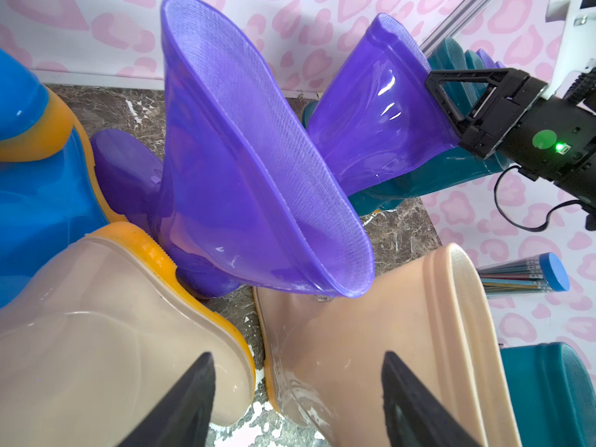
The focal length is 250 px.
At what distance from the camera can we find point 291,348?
0.283 meters

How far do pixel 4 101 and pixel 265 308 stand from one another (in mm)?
305

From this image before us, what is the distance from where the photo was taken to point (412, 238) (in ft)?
2.012

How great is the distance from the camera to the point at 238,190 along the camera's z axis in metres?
0.135

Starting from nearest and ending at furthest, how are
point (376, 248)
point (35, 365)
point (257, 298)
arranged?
point (35, 365)
point (257, 298)
point (376, 248)

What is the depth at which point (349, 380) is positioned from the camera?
206 mm

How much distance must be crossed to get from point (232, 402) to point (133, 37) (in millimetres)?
466

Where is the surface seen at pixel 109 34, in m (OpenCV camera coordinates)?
(-0.259, -0.243, 0.341)

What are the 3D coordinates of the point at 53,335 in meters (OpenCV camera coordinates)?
(-0.140, 0.060, 0.142)

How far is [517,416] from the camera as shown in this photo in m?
0.212

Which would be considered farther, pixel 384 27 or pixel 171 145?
pixel 384 27

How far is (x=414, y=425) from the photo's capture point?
7.0cm

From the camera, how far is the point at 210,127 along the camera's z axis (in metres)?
0.127

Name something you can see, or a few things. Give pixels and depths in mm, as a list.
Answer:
- tipped beige boot (83, 328): 154 mm
- upright beige boot (393, 309): 187 mm

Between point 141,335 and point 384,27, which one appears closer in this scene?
point 141,335

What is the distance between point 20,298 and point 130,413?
9.9 cm

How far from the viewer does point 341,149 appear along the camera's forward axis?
33.9 cm

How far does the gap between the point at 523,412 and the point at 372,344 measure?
5.78 inches
